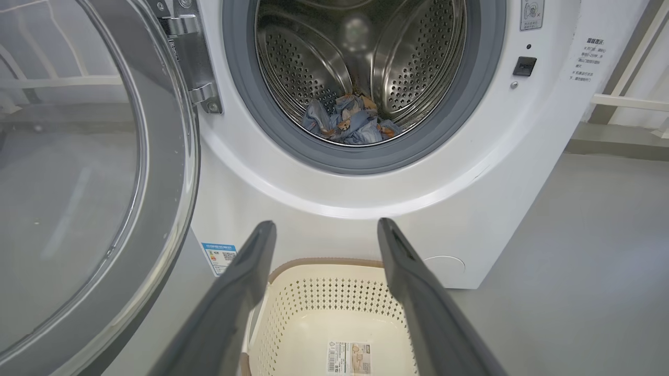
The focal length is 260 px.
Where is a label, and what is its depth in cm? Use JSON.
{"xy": [349, 354], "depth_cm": 42.6}
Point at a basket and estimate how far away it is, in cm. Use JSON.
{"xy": [326, 328], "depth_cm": 46.3}
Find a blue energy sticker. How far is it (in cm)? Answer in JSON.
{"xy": [219, 252], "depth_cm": 47.3}
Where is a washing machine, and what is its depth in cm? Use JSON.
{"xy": [514, 64], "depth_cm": 28.1}
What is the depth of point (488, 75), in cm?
28.9
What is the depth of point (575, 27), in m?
0.243
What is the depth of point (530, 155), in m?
0.328
